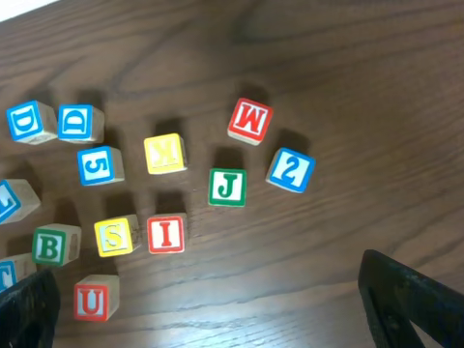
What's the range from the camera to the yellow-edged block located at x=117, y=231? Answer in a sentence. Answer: The camera sees the yellow-edged block located at x=117, y=231 at a depth of 267 mm.
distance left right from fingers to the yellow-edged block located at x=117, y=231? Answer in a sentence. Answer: Measured left/right from the fingertips, the yellow-edged block located at x=117, y=231 sits 70 mm to the left.
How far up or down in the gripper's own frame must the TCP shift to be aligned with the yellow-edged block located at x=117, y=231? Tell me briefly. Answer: Shift 85 mm down.
